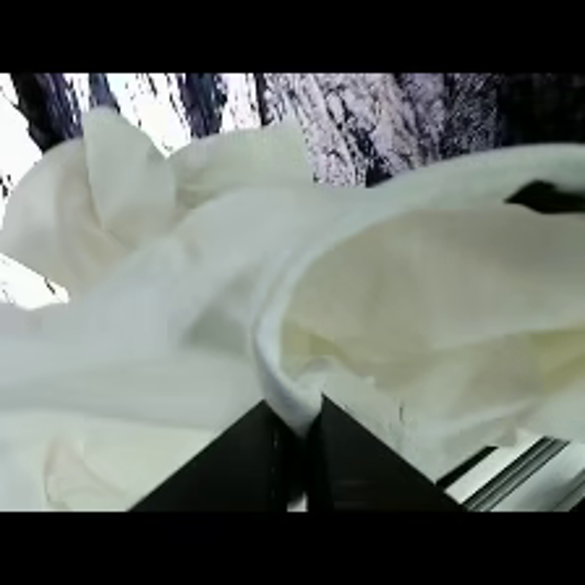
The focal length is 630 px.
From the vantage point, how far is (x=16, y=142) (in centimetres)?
42.7

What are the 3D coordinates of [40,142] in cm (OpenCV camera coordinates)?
(-16.3, -11.3, 43.3)

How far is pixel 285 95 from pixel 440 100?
0.158 m

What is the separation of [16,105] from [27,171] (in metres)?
0.044

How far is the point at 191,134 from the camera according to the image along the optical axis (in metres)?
0.479

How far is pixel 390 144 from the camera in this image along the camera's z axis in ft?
1.829

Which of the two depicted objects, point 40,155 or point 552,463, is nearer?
point 40,155

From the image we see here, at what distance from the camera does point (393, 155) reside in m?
0.560

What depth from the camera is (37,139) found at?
433mm

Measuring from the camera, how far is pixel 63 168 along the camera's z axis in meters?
0.433

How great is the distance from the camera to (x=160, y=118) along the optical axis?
0.467 metres

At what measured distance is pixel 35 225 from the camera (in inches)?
16.87

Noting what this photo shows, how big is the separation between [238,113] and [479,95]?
24.8 centimetres

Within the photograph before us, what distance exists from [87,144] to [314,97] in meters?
0.192

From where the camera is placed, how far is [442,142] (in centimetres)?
58.2

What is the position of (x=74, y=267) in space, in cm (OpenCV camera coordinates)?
(-14.1, -2.6, 43.7)

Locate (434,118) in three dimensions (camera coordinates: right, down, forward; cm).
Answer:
(14.4, -17.1, 57.5)

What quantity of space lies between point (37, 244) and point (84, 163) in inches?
2.57

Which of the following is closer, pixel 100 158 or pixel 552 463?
pixel 100 158

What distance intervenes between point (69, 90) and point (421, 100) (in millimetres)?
306
